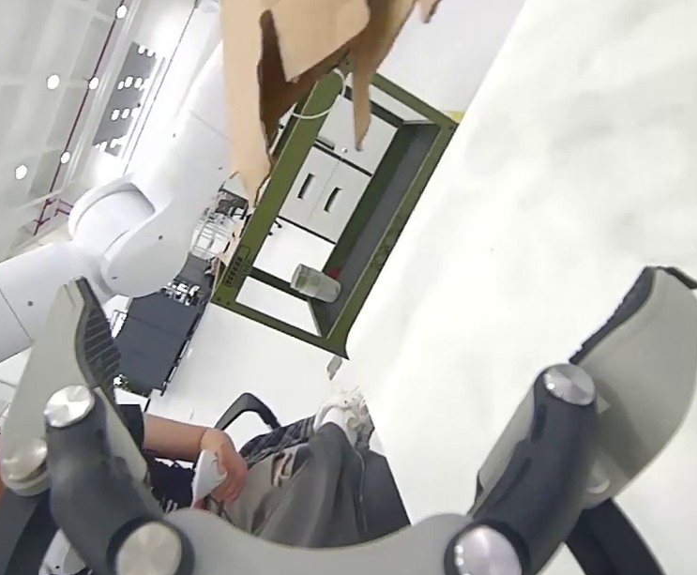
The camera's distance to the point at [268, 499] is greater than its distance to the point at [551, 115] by 30.2cm.
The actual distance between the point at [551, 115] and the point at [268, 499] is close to 68.1cm.
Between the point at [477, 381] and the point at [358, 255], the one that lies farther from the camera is the point at [358, 255].
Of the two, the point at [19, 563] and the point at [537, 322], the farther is the point at [537, 322].
